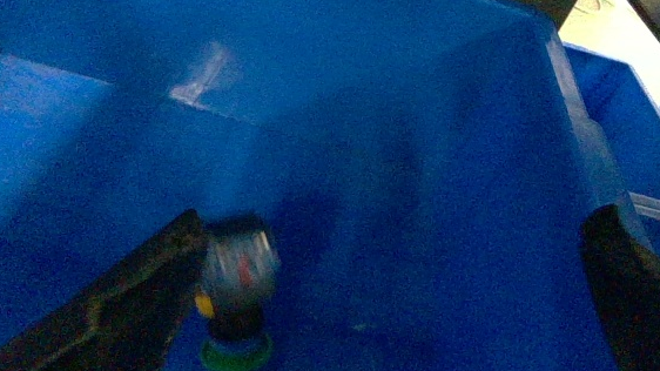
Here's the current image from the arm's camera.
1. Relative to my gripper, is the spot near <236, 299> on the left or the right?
left
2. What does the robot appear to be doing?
It seems to be picking up or placing an object in a bin with its gripper.
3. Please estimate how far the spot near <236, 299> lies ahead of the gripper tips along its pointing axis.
~7.9cm
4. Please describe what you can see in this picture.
The view looks into a large blue bin, with two dark gripper fingers reaching in from the lower left and the right. Next to the left finger is a blurry object with a dark top, a greyish middle and a green round base. Part of another blue container and a bright patch are visible at the upper right.
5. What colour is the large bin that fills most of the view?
The bin is blue.
